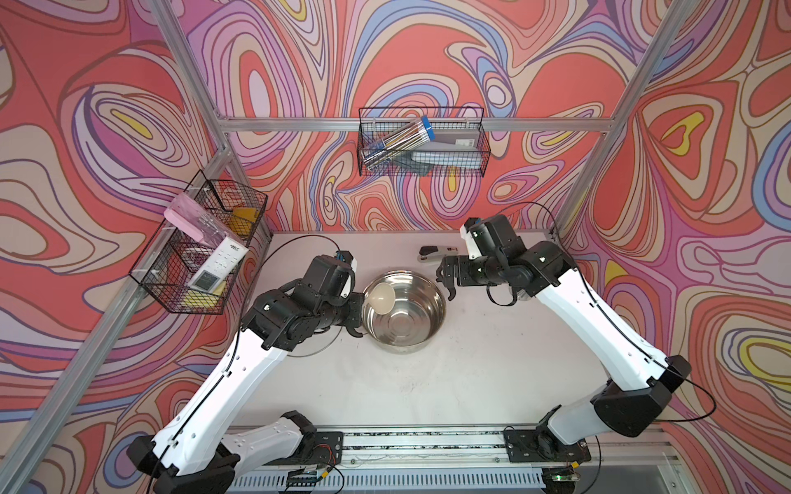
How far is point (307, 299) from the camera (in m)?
0.472
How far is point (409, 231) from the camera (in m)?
1.263
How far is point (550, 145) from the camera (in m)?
0.989
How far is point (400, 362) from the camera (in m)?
0.889
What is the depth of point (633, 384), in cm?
46.3
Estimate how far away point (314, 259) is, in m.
0.477
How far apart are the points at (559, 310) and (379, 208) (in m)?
0.836
